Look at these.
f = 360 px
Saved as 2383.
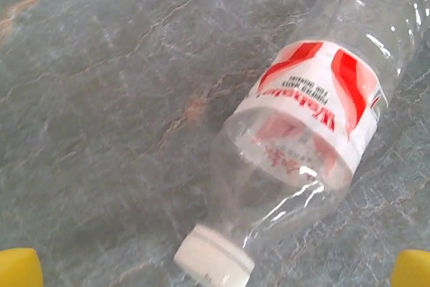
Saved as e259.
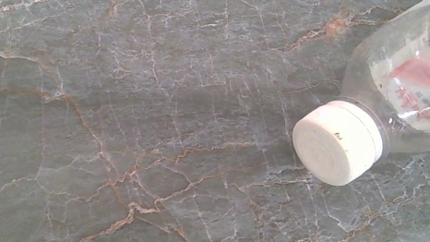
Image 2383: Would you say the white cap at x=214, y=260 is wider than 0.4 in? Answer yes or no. Yes.
